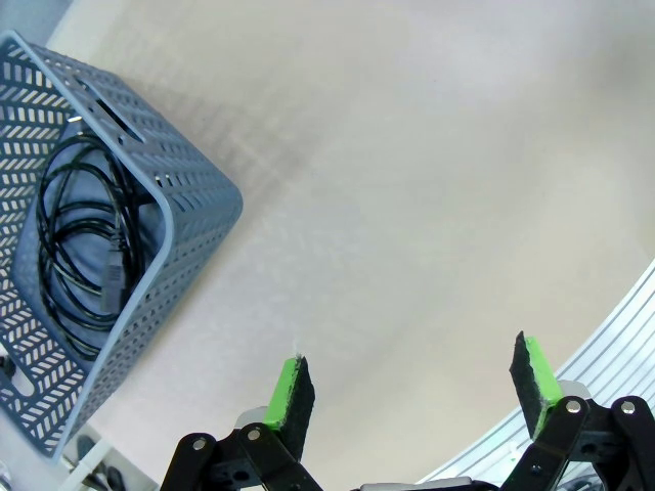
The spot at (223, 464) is 0.210 meters above the table.
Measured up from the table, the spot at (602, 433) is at 0.207 meters.
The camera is 0.277 meters above the table.
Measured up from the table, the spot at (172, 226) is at 0.128 meters.
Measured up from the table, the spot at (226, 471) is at 0.210 meters.
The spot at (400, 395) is 0.000 meters above the table.
